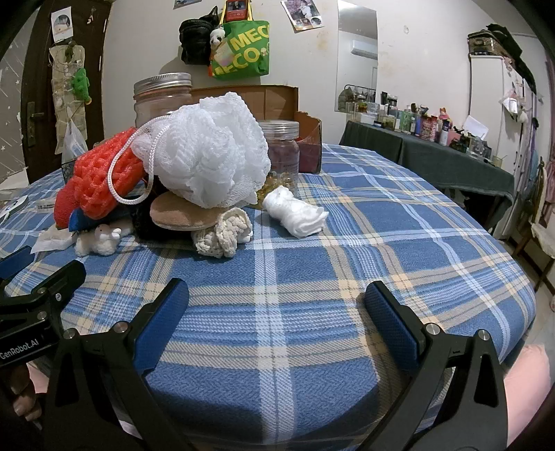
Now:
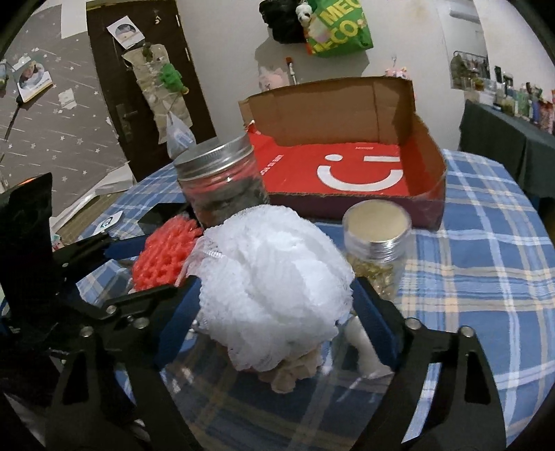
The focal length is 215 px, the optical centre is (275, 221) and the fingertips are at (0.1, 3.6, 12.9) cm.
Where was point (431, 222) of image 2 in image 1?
[313, 168]
